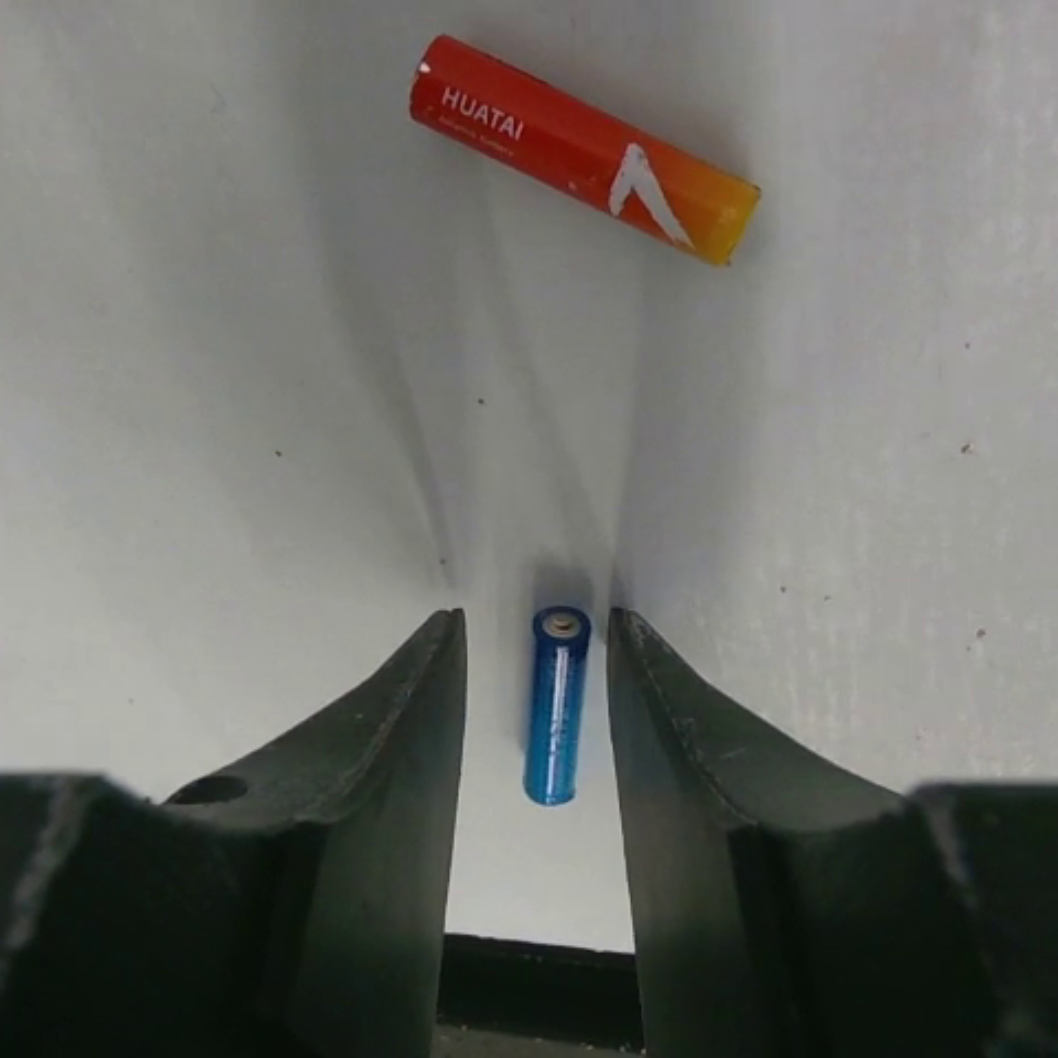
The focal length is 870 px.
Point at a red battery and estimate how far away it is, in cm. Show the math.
Position in the image: (583, 148)
Opposite edges: (418, 71), (743, 229)
Span in pixels = sqrt((743 - 418)^2 + (229 - 71)^2) = 361 px
Actual span ≈ 4.2 cm
Depth = focal length * actual span / span in pixels = 870 * 4.2 / 361 = 10.1 cm
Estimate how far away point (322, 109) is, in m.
0.113
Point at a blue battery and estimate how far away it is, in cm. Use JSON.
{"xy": [558, 706], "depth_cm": 15.4}
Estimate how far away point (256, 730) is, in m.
0.192
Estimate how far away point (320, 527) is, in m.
0.154
